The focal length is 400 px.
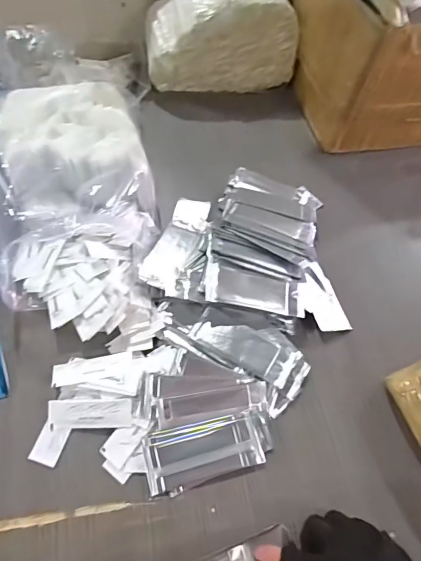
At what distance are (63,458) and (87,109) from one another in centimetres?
46.6

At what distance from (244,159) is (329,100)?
16.0 centimetres

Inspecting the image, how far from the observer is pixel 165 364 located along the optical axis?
0.471m

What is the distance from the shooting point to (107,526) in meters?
0.403

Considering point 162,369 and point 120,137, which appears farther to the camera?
point 120,137

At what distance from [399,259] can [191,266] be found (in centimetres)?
32.7

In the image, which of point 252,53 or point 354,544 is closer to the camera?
point 354,544

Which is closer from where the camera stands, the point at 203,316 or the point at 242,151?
the point at 203,316

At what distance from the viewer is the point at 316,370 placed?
504mm

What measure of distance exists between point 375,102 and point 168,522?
62.5 centimetres

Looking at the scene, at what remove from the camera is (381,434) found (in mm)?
479

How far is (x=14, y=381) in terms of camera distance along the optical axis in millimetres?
462

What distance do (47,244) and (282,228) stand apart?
32.3 cm

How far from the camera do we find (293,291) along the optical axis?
1.673 ft

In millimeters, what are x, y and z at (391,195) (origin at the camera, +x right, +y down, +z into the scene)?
(283, -134, 646)

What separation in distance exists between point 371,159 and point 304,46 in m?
0.227

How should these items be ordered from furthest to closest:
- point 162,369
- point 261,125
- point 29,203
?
point 261,125, point 29,203, point 162,369

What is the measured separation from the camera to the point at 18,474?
417 mm

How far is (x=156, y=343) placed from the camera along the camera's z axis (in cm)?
49.6

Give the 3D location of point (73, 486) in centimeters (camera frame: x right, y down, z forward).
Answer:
(-14.2, 21.4, 41.7)

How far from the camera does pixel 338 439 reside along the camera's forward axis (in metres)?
0.467

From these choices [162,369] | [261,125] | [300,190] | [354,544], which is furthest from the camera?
[261,125]

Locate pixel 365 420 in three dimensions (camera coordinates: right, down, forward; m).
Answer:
(0.181, 0.164, 0.488)
